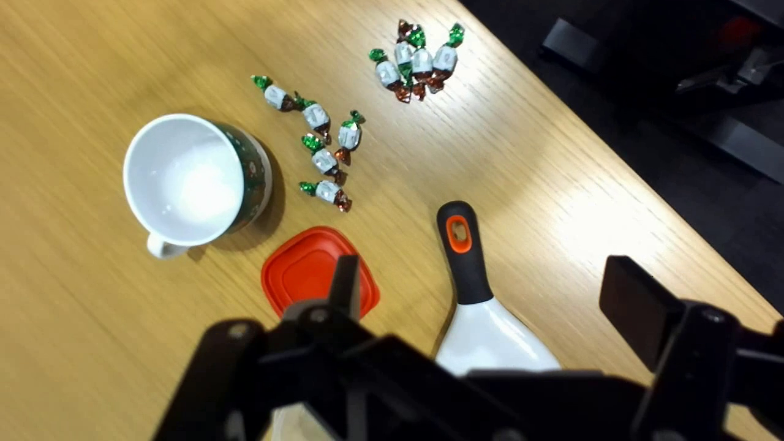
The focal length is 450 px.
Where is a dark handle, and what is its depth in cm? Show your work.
Position in the image: (456, 218)
Edges: (453, 201), (474, 303)
Size in pixels = √((474 - 453)² + (303 - 201)²) = 104 px
Actual size ≈ 10.6 cm
Depth = focal length · actual size / size in pixels = 450 · 10.6 / 104 = 45.9 cm
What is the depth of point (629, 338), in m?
0.141
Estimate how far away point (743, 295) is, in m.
0.420
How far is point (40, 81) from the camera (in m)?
0.524
